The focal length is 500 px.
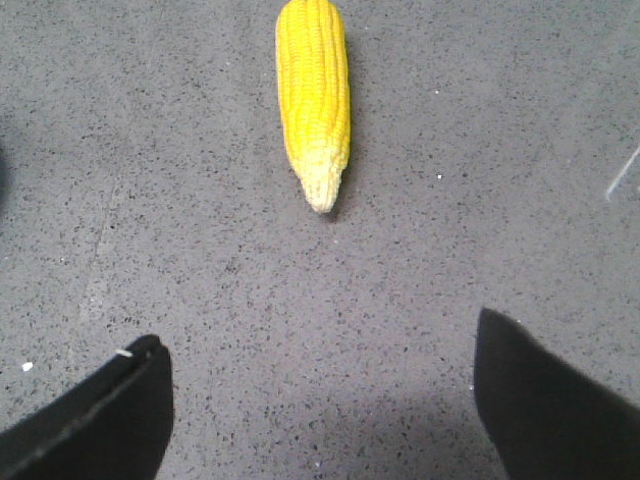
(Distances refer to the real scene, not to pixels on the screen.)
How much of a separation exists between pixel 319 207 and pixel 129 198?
129 millimetres

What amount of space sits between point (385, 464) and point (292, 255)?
0.416ft

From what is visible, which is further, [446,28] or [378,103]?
[446,28]

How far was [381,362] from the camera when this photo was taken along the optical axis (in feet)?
0.909

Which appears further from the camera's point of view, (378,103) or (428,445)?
(378,103)

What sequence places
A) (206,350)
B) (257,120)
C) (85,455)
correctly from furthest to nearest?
(257,120) → (206,350) → (85,455)

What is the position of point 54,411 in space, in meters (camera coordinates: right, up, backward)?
(-0.043, -0.028, -0.082)

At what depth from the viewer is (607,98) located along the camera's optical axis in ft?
1.244

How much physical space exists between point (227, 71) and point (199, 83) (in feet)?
0.081

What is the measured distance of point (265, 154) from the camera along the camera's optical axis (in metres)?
0.352

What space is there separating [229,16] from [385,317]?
297mm

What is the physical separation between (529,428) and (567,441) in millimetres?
14

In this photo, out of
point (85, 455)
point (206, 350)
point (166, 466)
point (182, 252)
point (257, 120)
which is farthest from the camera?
point (257, 120)

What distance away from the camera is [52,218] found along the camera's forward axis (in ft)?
1.061

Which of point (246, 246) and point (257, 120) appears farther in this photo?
point (257, 120)

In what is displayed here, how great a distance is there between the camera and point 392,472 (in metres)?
0.250

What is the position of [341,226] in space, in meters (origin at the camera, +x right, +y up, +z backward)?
(0.014, 0.009, -0.322)

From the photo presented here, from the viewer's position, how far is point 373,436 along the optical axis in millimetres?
258

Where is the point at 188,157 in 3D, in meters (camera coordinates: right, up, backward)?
(-0.092, 0.058, -0.350)

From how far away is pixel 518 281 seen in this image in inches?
11.87

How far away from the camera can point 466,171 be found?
0.344 meters

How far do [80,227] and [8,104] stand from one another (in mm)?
134

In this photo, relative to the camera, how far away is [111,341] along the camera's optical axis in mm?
283
